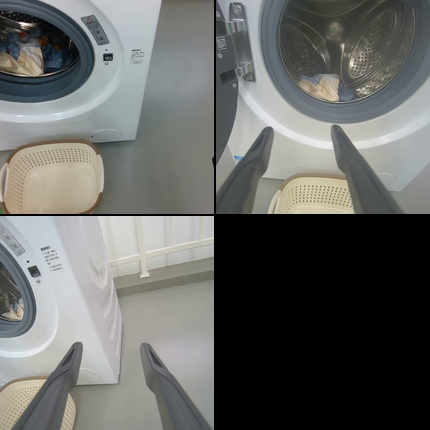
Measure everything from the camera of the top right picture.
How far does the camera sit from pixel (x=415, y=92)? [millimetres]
Around 322mm.
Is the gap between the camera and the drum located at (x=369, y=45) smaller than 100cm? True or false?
True.
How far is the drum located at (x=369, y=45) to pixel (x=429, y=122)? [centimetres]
Around 33.8cm.
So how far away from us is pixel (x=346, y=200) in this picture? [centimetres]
Around 45.9cm.
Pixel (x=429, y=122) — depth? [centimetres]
Around 34.4cm.
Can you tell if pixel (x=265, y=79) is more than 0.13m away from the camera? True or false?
True.
